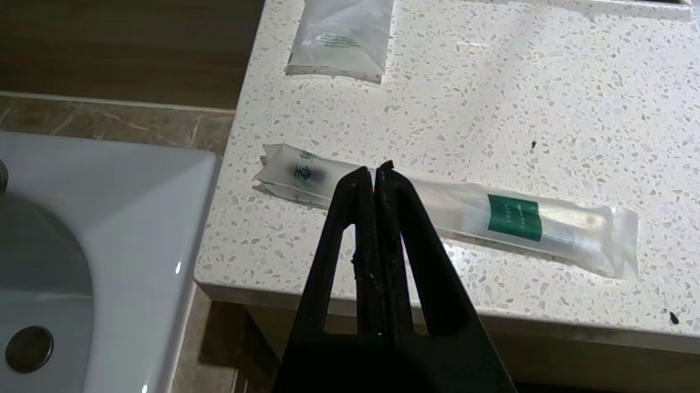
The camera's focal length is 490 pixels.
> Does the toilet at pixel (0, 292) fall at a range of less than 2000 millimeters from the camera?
yep
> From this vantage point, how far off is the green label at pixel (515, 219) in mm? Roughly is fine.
263
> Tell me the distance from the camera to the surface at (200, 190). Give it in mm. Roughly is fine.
547
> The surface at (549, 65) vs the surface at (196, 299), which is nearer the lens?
surface at (549, 65)
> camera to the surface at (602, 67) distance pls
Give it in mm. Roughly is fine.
338
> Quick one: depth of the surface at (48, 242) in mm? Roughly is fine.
650
